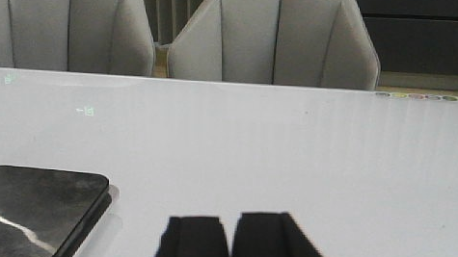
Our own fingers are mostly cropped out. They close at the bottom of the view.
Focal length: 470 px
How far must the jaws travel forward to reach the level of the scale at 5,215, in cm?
25.5 cm.
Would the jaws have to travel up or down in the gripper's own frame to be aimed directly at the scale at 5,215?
Down.
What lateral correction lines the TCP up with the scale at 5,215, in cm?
18.7 cm to the left.
